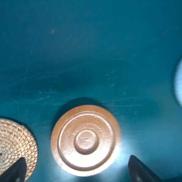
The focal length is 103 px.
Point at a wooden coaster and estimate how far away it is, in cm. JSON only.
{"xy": [85, 140], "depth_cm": 16.2}
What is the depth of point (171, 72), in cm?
16.7
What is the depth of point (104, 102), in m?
0.162
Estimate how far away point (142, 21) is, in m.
0.150
